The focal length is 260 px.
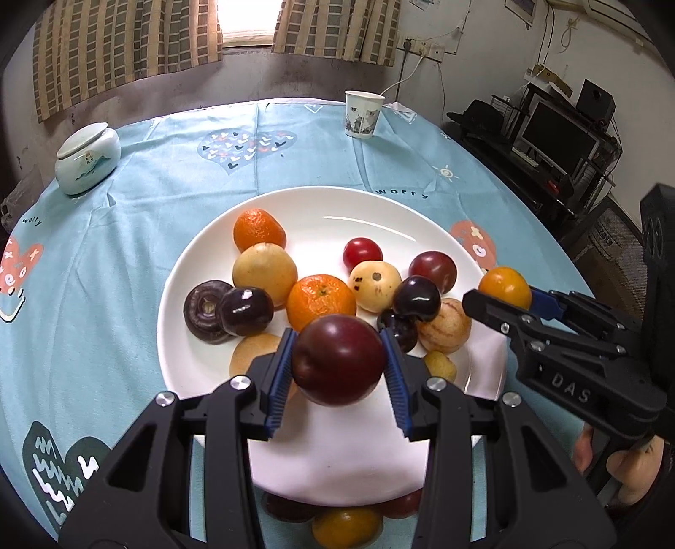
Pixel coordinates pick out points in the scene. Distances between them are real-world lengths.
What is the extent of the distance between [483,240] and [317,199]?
0.683 feet

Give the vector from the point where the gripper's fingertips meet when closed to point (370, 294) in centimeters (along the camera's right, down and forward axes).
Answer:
(2.3, -1.7, 4.3)

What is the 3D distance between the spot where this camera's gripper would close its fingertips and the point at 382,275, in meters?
0.063

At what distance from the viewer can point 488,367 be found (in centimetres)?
15.9

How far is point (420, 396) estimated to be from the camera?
7.3 centimetres

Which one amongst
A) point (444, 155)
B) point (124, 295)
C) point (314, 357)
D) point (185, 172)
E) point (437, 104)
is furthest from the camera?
point (437, 104)

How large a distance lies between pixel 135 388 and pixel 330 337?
160mm

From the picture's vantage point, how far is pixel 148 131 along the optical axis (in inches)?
14.97

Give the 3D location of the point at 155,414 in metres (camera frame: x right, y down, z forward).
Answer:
(-0.054, 0.044, 0.054)

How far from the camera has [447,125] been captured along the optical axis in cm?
114.6

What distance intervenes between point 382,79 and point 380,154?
835mm

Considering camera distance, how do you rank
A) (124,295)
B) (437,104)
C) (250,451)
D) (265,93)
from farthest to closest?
1. (437,104)
2. (265,93)
3. (124,295)
4. (250,451)

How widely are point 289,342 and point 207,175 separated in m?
0.292

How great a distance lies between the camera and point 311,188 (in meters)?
0.242

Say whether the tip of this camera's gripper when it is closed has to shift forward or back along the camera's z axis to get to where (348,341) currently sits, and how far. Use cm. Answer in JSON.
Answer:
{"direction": "back", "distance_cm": 3.7}

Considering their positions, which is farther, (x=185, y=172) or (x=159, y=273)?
(x=185, y=172)

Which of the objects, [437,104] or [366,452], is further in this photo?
[437,104]

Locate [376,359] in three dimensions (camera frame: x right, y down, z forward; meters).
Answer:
(0.015, 0.036, 0.096)

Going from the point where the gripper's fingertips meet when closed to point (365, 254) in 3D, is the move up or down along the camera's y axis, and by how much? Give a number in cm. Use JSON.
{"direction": "up", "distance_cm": 4.6}

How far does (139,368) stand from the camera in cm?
14.0

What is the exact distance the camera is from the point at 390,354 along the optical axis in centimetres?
9.8

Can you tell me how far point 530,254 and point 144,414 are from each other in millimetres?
398

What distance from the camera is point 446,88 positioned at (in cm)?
98.3

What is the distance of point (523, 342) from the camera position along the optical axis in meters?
0.094

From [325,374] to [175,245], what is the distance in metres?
0.208

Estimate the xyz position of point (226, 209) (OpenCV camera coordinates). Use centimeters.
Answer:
(-12.0, -6.4, 25.8)

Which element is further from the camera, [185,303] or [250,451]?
[185,303]
